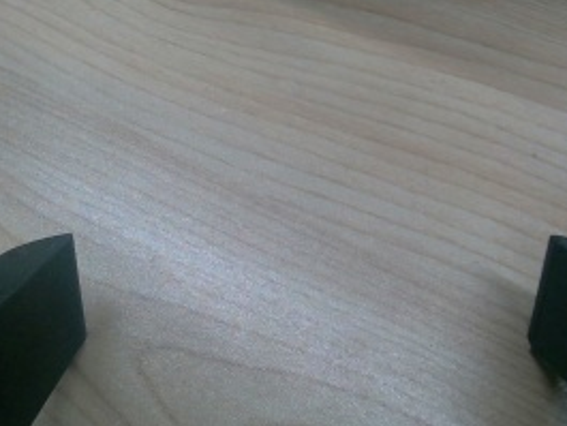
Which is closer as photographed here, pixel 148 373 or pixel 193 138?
pixel 148 373

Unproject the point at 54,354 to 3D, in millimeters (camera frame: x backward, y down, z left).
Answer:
(-73, 23, 37)

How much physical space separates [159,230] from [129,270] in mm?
12

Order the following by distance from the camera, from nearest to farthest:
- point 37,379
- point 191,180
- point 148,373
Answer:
point 37,379, point 148,373, point 191,180

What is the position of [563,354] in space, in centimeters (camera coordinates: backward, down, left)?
(-8.0, 2.4, -4.8)

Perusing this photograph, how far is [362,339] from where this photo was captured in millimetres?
100

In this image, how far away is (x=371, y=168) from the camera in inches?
4.78

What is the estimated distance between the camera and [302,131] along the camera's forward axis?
4.99 inches

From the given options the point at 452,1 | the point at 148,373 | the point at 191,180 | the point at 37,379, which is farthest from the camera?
the point at 452,1

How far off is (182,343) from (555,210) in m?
0.09

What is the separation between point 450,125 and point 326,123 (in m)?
0.03

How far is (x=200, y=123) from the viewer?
0.13 metres

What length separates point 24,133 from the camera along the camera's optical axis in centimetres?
12.6

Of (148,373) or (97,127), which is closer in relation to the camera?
(148,373)

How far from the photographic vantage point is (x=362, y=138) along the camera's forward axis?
0.413 feet

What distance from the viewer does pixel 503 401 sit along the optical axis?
0.311 ft

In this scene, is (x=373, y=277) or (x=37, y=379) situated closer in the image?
(x=37, y=379)

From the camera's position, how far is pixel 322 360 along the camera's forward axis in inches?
3.87

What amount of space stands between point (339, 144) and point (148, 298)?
0.06 metres

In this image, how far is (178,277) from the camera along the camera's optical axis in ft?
0.35

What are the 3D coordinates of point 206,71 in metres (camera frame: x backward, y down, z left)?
(-0.137, -0.042, 0.023)

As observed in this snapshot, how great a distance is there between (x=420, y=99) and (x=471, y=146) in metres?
0.02

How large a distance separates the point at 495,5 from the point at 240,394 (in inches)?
5.49
